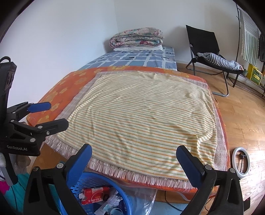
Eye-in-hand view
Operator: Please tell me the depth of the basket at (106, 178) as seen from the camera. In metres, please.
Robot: 0.253 m.
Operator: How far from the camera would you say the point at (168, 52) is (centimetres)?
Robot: 108.6 cm.
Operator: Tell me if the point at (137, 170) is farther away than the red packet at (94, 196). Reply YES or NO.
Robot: NO.
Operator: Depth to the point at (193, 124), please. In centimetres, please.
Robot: 29.1 cm.
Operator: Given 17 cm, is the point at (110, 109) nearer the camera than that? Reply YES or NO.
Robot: NO.
